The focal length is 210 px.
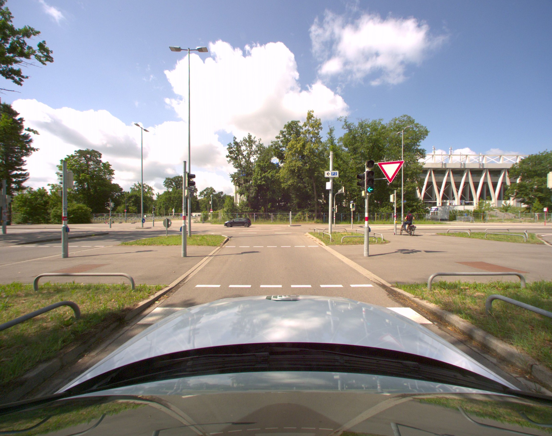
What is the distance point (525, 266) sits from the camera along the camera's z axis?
5.85 m

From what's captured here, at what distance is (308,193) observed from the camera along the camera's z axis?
4212cm

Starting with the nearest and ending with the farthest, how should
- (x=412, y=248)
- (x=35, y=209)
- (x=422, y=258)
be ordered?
1. (x=422, y=258)
2. (x=412, y=248)
3. (x=35, y=209)

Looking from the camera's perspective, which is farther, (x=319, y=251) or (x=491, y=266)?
(x=319, y=251)

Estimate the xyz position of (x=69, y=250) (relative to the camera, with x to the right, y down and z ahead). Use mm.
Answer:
(-9430, 1511, 9261)

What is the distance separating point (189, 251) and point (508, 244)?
15302 millimetres

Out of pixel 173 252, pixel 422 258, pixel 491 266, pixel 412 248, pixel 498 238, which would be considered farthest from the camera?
pixel 498 238

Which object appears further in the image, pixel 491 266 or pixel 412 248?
pixel 412 248

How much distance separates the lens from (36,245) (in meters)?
10.9

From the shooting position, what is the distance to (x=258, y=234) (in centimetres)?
1580

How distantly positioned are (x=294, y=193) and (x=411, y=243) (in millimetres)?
33717

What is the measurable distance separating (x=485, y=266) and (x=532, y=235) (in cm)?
1310

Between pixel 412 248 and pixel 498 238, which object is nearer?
pixel 412 248

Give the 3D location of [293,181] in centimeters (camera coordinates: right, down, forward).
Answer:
(253, -625, 3681)

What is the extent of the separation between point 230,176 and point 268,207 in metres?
12.4

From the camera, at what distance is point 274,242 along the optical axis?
11.9m

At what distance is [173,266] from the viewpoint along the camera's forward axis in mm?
6145

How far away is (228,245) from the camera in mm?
10724

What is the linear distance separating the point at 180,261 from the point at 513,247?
14.1m

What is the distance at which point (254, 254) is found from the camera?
26.7 ft

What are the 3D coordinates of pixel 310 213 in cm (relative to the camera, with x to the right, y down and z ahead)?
(621, -60, 4220)

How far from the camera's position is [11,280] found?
186 inches

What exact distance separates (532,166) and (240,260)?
90436 millimetres
